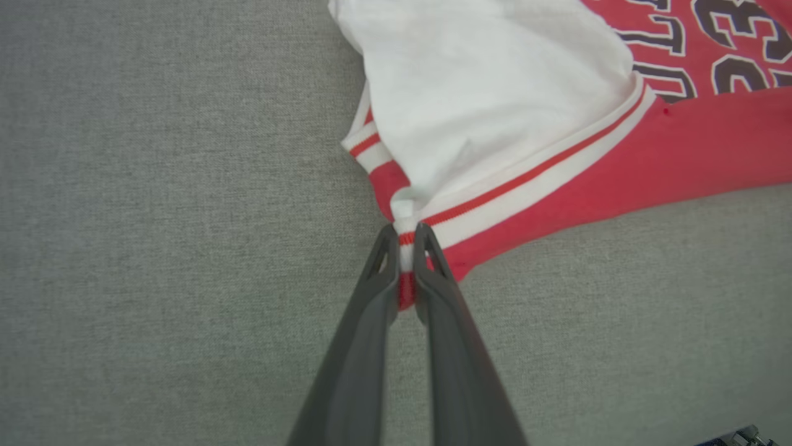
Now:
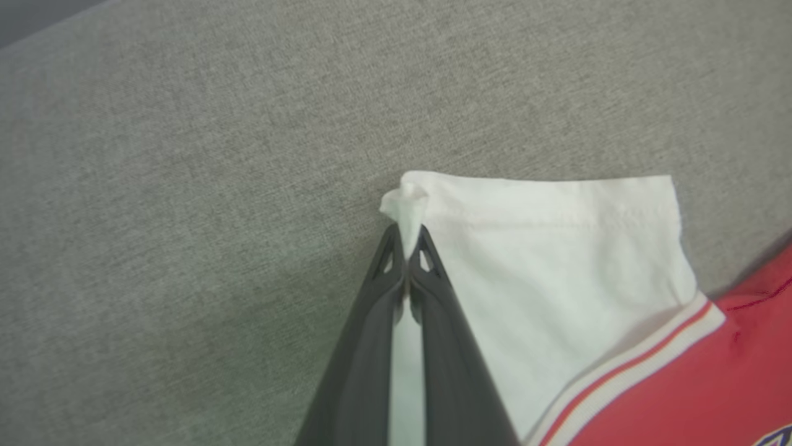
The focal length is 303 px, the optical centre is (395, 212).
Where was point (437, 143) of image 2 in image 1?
out of view
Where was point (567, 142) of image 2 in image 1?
out of view
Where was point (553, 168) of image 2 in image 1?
out of view
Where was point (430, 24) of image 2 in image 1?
out of view
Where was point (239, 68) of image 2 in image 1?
out of view
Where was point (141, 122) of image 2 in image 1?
out of view
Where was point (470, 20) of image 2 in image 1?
out of view
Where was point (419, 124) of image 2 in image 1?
out of view
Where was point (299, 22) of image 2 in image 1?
out of view
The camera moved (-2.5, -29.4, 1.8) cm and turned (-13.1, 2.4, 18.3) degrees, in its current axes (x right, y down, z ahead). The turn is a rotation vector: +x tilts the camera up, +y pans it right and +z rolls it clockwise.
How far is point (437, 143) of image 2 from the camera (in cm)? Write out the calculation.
In image 1: out of view, so can't triangulate
Depth ~ 11.4 cm
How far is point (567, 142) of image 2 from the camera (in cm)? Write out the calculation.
In image 1: out of view, so can't triangulate
Depth ~ 12.0 cm
